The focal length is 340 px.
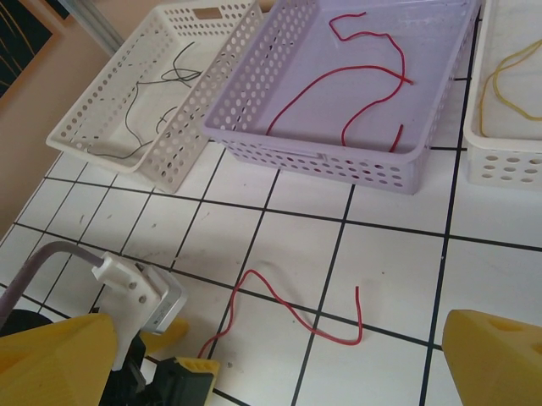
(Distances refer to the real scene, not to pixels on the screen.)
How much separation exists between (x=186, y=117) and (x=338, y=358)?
348 mm

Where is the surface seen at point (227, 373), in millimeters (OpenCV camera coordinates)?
(-43, 166, 331)

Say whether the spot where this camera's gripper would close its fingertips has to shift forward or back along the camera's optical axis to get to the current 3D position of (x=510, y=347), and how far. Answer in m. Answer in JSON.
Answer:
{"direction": "back", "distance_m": 0.025}

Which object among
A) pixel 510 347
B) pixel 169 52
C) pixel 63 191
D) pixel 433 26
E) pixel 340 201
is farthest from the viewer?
pixel 169 52

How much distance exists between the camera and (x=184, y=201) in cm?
46.8

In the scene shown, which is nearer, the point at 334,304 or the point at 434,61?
the point at 334,304

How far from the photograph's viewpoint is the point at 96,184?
0.57 metres

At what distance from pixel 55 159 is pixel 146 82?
26.7 cm

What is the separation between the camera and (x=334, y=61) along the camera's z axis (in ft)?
1.58

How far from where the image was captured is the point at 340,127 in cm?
42.0

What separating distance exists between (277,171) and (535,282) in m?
0.28

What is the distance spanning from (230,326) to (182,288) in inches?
3.94

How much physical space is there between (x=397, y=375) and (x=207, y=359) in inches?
7.30

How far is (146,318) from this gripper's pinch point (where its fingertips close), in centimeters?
19.2

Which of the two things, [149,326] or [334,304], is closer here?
[149,326]

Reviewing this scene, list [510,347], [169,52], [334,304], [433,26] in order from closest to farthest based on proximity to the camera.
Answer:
[510,347] → [334,304] → [433,26] → [169,52]

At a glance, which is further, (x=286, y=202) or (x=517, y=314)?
(x=286, y=202)

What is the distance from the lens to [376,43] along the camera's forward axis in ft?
1.52

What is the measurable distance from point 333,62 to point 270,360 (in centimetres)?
40.2

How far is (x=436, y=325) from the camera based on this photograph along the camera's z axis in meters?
0.28

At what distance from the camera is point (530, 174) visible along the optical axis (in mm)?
277

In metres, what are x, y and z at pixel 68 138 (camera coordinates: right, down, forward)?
(-0.344, -0.116, 0.563)

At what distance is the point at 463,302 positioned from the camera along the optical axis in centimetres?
28.1

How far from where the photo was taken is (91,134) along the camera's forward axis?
0.59m

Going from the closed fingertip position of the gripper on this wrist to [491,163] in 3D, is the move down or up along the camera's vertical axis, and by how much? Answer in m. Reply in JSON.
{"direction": "up", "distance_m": 0.071}

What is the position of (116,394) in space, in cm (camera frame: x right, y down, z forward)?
(-11.5, 14.0, 24.6)

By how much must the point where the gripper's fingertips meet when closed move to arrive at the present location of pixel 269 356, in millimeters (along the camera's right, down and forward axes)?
(-3, 111, 230)
